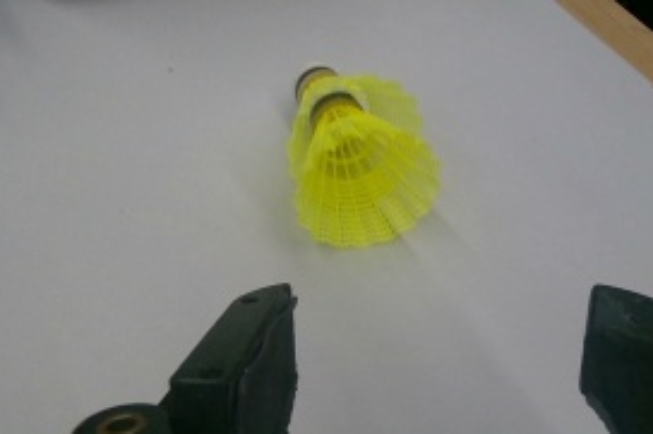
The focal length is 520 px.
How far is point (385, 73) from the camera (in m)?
0.316
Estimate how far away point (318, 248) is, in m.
0.241
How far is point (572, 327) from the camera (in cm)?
24.7
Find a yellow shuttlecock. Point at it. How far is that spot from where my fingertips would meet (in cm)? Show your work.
Where the fingertips would meet: at (436, 318), depth ≈ 11.2 cm
Yellow shuttlecock: at (363, 159), depth ≈ 24.9 cm
Ahead = object depth − fingertip depth = 24.9 − 11.2 = 13.7 cm
Right of the fingertips ≈ -2.4 cm
Down from the fingertips ≈ -6.8 cm
Total distance = √(ahead² + right² + down²) = √(13.7² + (-2.4)² + (-6.8)²) = 15.5 cm
